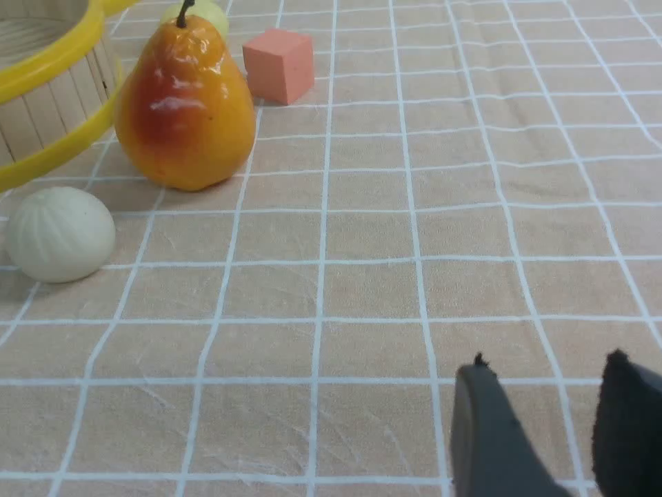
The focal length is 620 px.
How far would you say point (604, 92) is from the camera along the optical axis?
424 mm

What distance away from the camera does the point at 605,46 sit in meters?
0.472

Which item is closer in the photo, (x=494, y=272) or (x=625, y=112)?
(x=494, y=272)

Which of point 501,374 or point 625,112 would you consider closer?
point 501,374

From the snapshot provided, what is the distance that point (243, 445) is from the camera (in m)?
0.240

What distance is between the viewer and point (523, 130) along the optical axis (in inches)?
15.57

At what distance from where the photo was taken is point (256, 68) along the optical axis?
0.431 metres

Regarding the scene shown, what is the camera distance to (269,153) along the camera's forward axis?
0.392 meters

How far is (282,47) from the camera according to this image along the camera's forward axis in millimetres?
419

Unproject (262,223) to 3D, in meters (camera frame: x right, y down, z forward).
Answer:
(-0.038, -0.013, 0.340)

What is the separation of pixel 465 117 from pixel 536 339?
0.607 feet

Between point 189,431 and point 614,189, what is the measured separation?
254 millimetres

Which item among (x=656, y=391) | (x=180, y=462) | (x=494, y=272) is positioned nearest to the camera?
(x=656, y=391)

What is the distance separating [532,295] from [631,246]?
6.1 centimetres

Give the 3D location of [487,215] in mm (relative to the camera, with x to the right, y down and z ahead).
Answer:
(83, -17, 336)

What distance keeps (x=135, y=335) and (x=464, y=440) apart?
0.723ft

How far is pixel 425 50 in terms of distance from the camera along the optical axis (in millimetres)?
487

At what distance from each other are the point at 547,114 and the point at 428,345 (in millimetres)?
208

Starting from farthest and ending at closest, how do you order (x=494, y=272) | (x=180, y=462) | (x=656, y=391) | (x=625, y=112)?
(x=625, y=112) → (x=494, y=272) → (x=180, y=462) → (x=656, y=391)

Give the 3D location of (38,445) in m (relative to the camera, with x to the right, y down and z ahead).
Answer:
(-0.116, 0.078, 0.243)

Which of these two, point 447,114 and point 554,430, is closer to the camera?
point 554,430

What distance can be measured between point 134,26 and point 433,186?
346mm

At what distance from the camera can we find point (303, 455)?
236 mm
